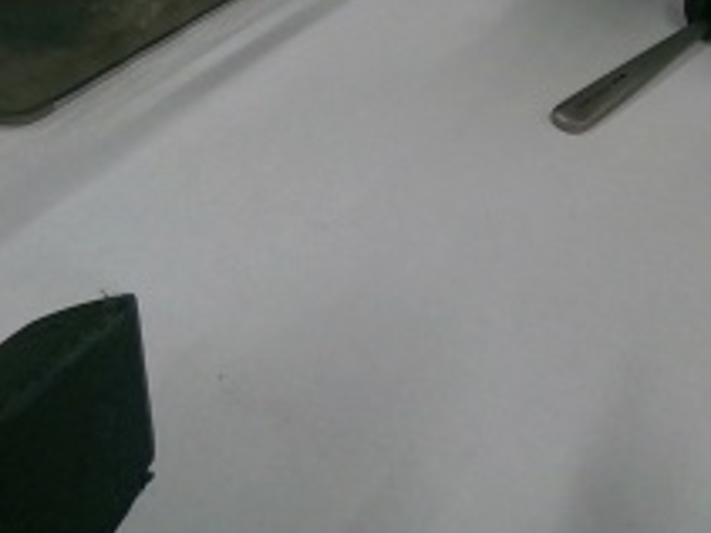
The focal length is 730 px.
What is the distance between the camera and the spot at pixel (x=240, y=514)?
14 cm.
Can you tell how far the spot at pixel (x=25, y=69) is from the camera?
21 cm.
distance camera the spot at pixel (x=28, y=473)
7 cm.
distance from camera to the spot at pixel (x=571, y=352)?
17 cm.
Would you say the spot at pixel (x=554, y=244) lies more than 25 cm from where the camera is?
No.
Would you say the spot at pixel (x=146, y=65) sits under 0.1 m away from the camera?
No.
